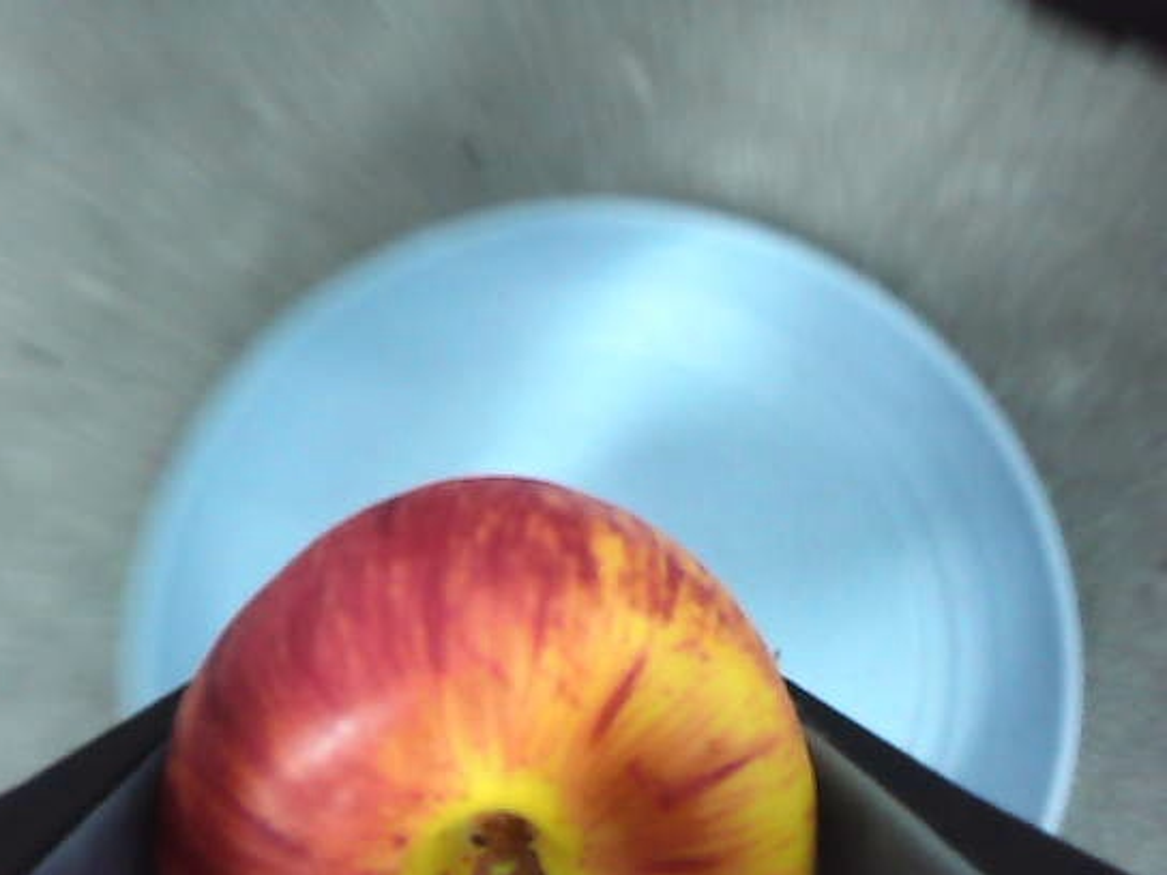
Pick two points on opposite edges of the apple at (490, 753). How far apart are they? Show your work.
Physical size ≈ 6.6 cm
Opposite edges: (168, 753), (807, 753)
Size in pixels = 807 - 168 = 639 px
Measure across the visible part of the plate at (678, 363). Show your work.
Physical size ≈ 20.7 cm
Opposite edges: (190, 431), (1061, 540)
Size in pixels = √((1061 - 190)² + (540 - 431)²) = 878 px
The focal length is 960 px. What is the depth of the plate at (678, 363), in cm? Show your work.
Depth = focal length · physical size / size in pixels = 960 · 20.7 / 878 = 22.6 cm
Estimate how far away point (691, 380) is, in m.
0.24
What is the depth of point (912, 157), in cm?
23.6
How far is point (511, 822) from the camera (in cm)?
9.0
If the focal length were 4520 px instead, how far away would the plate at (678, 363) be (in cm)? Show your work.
Depth = focal length · physical size / size in pixels = 4520 · 20.7 / 878 = 106.6 cm
